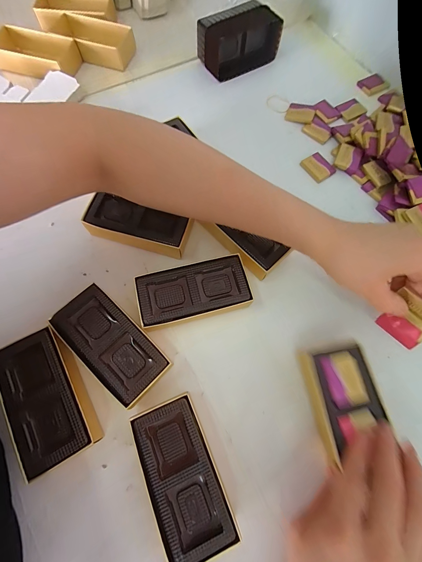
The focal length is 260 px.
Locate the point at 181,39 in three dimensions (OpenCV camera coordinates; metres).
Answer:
(-0.050, -0.404, 0.434)

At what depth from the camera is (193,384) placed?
264mm

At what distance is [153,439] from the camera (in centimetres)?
22.4

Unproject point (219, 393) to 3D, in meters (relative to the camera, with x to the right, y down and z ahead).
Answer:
(0.008, 0.114, 0.263)

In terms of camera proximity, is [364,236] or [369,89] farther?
[369,89]

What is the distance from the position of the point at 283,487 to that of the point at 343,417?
0.271 ft

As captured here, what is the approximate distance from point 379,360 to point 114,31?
0.590 m

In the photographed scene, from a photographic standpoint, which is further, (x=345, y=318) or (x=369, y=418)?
(x=345, y=318)

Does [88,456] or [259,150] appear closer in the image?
[88,456]

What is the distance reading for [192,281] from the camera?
0.896ft

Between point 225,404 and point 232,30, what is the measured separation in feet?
1.650

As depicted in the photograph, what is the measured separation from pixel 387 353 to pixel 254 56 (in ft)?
1.552

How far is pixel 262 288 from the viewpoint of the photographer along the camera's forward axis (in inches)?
11.70

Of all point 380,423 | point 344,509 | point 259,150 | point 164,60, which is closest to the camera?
point 344,509

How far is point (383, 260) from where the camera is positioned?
21.7 centimetres

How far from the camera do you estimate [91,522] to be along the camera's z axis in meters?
0.223

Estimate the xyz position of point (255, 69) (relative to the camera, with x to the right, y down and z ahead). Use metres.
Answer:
(0.073, -0.344, 0.423)

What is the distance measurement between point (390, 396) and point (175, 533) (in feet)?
0.753

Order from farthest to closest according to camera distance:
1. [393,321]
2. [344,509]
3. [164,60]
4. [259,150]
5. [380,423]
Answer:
[164,60], [259,150], [393,321], [380,423], [344,509]

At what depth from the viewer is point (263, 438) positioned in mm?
248

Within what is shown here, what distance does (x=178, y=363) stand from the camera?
0.269m

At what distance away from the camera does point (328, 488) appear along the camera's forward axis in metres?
0.207

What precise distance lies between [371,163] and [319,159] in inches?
2.63
